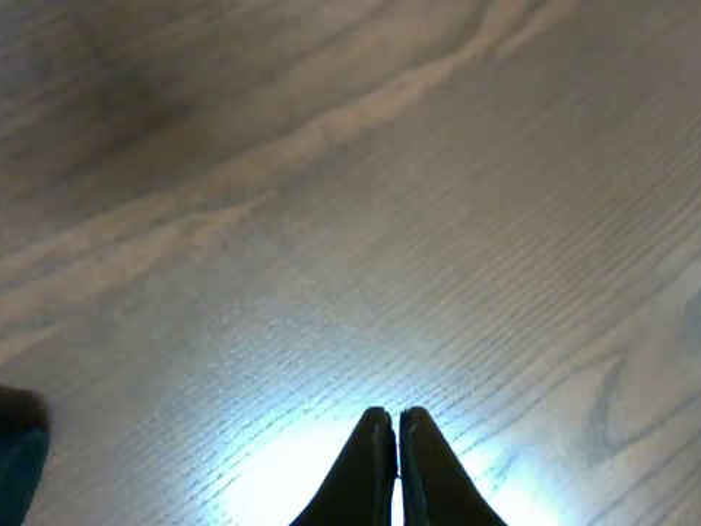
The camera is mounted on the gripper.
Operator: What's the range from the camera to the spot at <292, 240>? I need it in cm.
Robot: 23cm
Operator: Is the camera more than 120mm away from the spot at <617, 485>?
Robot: Yep
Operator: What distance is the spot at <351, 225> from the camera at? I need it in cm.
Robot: 23cm
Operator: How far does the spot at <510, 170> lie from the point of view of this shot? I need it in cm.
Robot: 25cm
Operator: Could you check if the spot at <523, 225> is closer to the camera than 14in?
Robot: Yep
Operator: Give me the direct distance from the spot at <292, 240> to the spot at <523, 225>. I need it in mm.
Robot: 122mm
